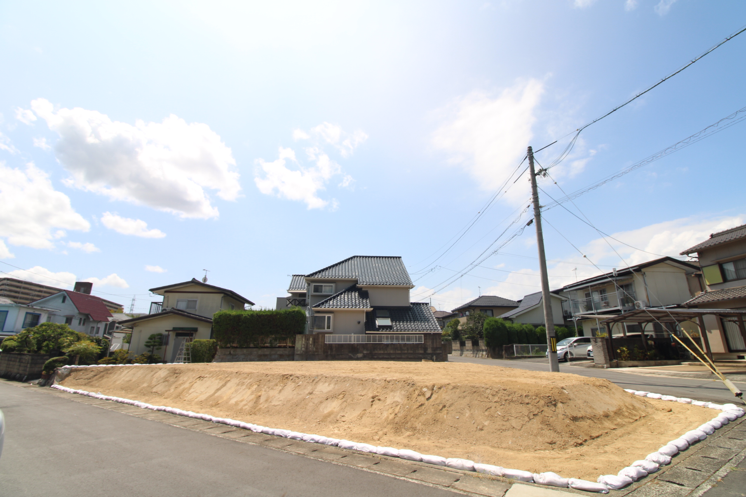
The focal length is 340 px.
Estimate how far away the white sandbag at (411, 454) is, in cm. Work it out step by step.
Endpoints: (398, 454), (422, 458)
Actual span ≈ 37.9 cm
Span in pixels = √((422 − 398)² + (458 − 454)²) = 24 px
Depth = focal length × actual span ÷ span in pixels = 340 × 37.9 ÷ 24 = 536.9 cm
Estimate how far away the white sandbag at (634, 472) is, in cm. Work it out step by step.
Endpoints: (618, 474), (647, 472)
Actual span ≈ 38.1 cm
Span in pixels = √((647 − 618)² + (474 − 472)²) = 29 px
Depth = focal length × actual span ÷ span in pixels = 340 × 38.1 ÷ 29 = 446.7 cm
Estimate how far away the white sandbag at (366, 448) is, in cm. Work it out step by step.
Endpoints: (354, 445), (376, 450)
Actual span ≈ 37.3 cm
Span in pixels = √((376 − 354)² + (450 − 445)²) = 23 px
Depth = focal length × actual span ÷ span in pixels = 340 × 37.3 ÷ 23 = 551.4 cm
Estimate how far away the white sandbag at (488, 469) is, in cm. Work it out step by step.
Endpoints: (473, 466), (503, 472)
Actual span ≈ 40.9 cm
Span in pixels = √((503 − 473)² + (472 − 466)²) = 31 px
Depth = focal length × actual span ÷ span in pixels = 340 × 40.9 ÷ 31 = 448.6 cm
